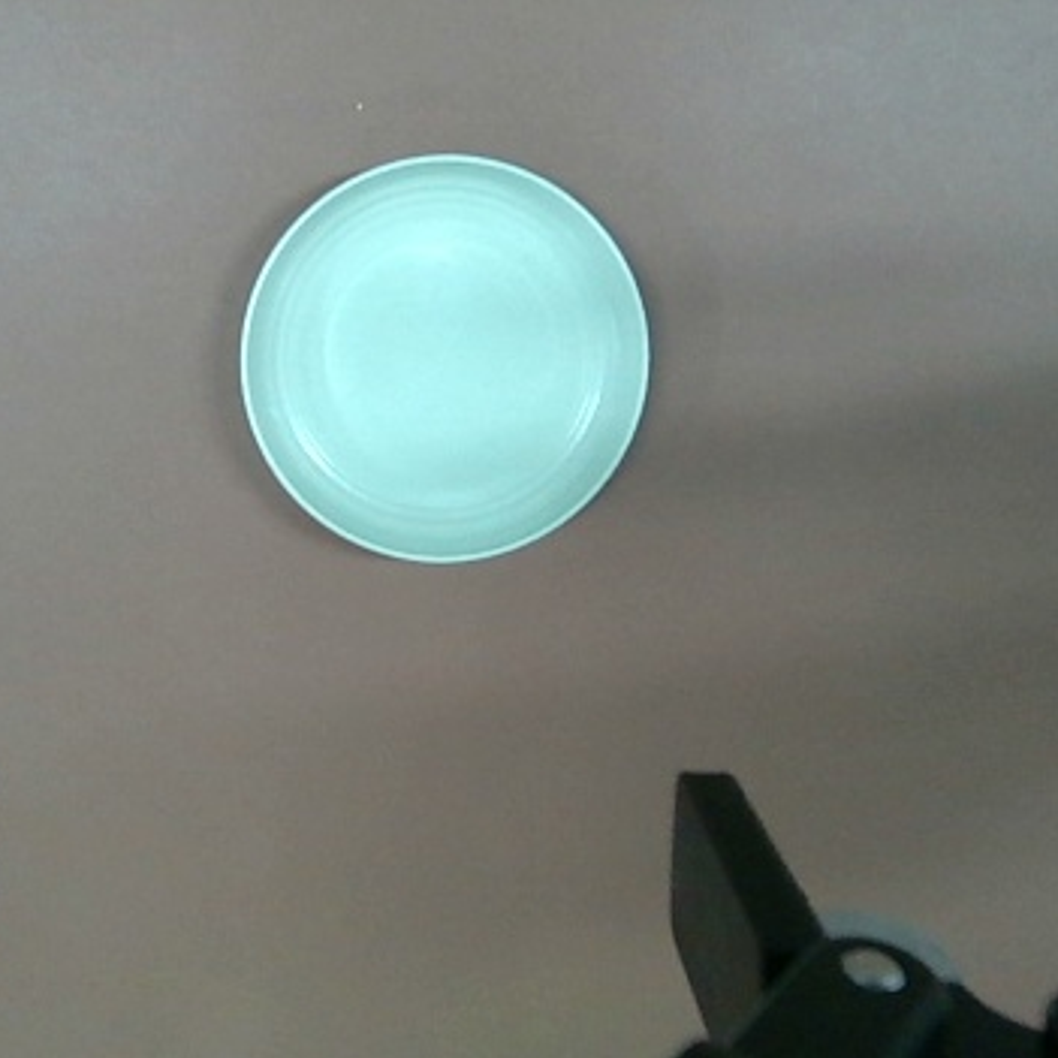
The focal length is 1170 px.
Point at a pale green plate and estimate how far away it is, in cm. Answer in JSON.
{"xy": [444, 339], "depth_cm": 53.5}
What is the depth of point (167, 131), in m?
0.522
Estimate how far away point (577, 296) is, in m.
0.526
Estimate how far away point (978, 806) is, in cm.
56.6
